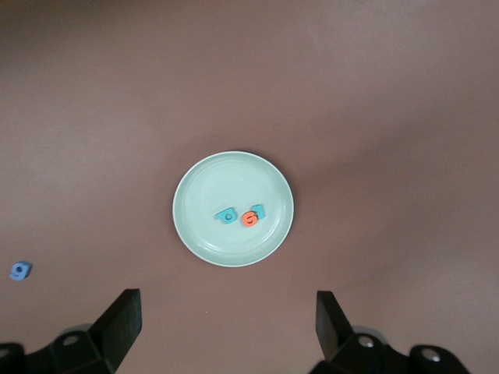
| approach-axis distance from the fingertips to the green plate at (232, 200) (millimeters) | 354 |
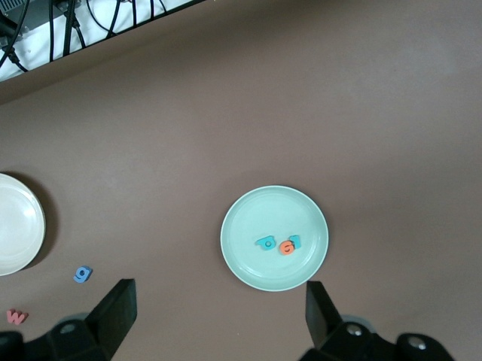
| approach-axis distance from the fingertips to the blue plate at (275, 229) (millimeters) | 386 |
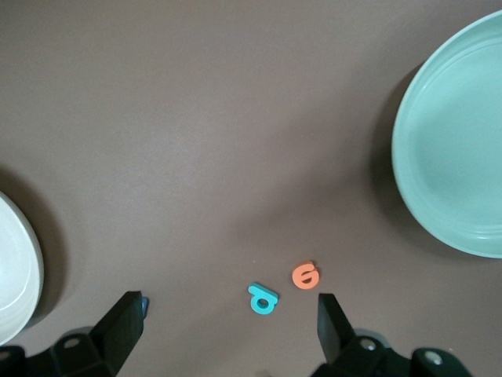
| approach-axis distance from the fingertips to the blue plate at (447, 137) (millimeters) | 109 |
